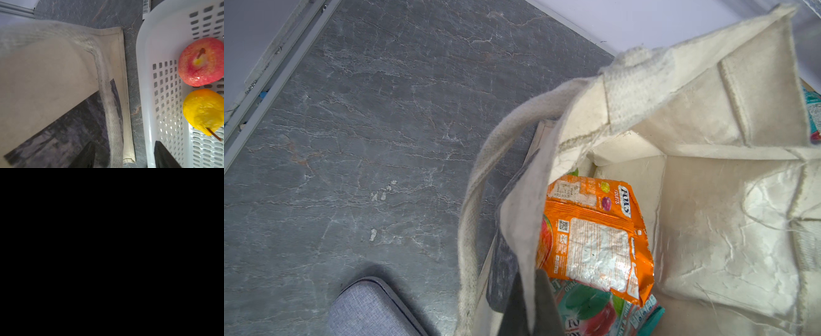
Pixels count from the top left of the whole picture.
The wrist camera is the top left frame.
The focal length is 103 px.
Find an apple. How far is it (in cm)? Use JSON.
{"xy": [203, 62], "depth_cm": 12.4}
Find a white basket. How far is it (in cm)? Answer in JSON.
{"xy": [147, 79], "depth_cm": 12.1}
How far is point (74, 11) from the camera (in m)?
0.325
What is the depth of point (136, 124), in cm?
28.3
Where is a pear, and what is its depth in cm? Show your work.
Location: (206, 109)
Edges: (198, 130), (213, 91)
Size in pixels = √((213 - 198)² + (130 - 91)²) = 42 px
True size ≈ 5.3 cm
Depth = focal length × true size / size in pixels = 103 × 5.3 / 42 = 13.0 cm
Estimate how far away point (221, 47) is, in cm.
11.6
